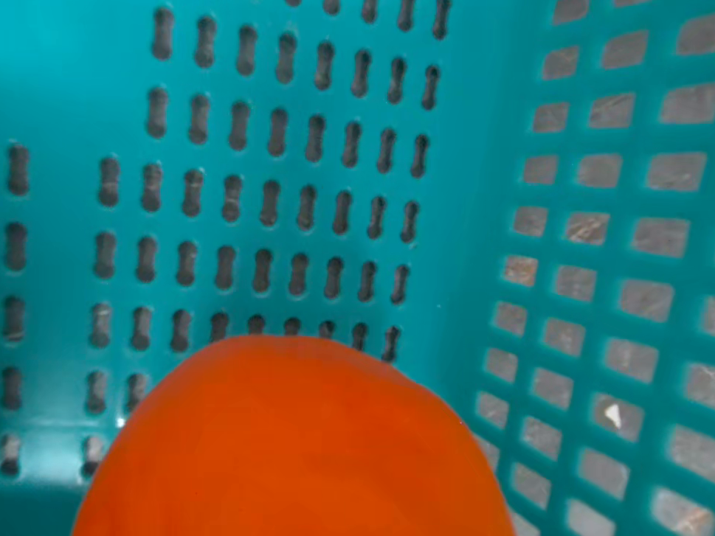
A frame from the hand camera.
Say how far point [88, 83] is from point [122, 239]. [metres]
0.031 metres
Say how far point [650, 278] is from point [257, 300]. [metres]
0.080 metres
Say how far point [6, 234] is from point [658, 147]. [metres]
0.130 metres
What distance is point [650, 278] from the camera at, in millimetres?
98 millimetres
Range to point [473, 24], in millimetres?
124 millimetres
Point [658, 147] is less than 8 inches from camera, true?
yes
